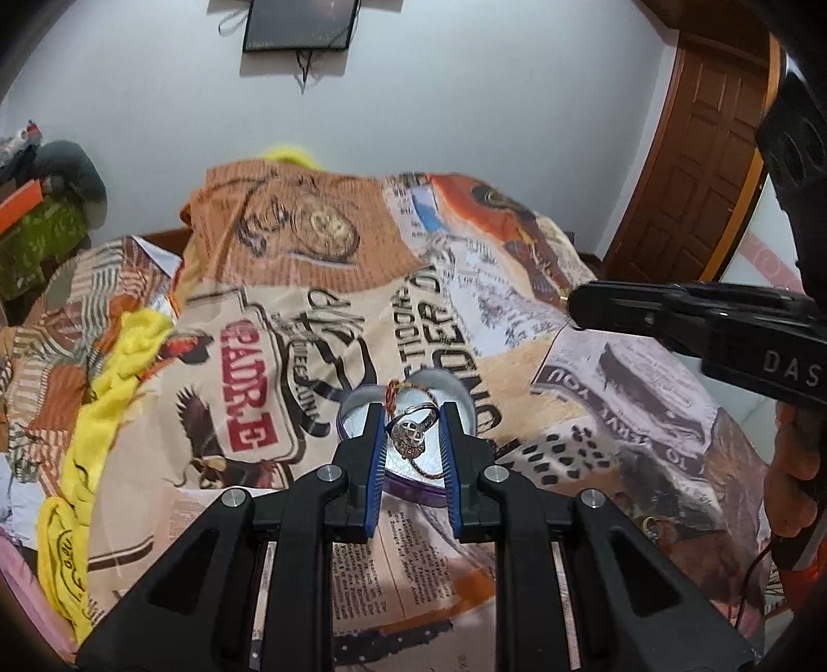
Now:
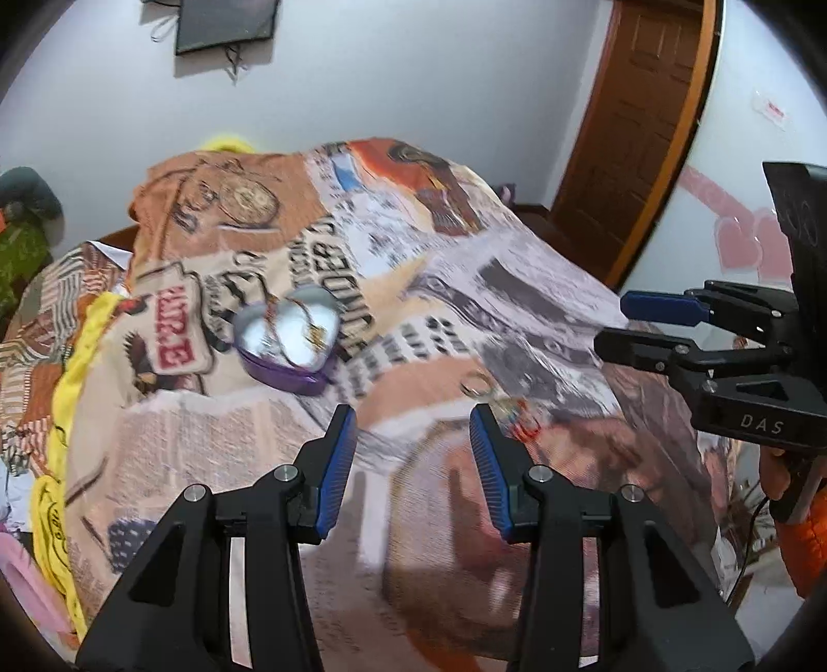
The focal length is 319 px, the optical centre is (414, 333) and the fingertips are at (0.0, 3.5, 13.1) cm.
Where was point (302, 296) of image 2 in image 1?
[426, 381]
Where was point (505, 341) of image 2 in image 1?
[634, 450]
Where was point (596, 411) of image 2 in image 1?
[709, 525]
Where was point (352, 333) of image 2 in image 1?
[480, 430]
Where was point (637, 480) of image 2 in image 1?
[734, 584]
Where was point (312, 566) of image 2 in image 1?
out of view
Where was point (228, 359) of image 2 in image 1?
[321, 444]
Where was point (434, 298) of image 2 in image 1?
[571, 399]
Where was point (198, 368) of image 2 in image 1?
[284, 455]
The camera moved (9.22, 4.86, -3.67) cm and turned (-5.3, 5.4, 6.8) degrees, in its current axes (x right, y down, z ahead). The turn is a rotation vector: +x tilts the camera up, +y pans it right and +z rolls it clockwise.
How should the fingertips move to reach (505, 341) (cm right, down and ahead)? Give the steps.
Same point in image 1: (634, 450)
Lens distortion: too large to triangulate
Estimated depth ≈ 25.7 cm
Right of the camera ≈ 7.5 cm
Down from the camera ≈ 0.7 cm
From the fingertips = (right, down, depth) - fingertips = (7.5, 0.7, 25.7) - (0.0, 3.5, 13.1) = (7.5, -2.8, 12.6) cm
Would closing now pinch that exact spot? no
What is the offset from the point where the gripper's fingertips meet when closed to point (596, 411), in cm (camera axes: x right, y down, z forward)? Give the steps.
Same point in image 1: (709, 525)
Lens distortion: too large to triangulate
Estimated depth ≈ 18.7 cm
Right of the camera ≈ 12.4 cm
Down from the camera ≈ 5.4 cm
From the fingertips = (right, down, depth) - fingertips = (12.4, 5.4, 18.7) - (0.0, 3.5, 13.1) = (12.4, 1.9, 5.6) cm
Would closing now pinch that exact spot? no
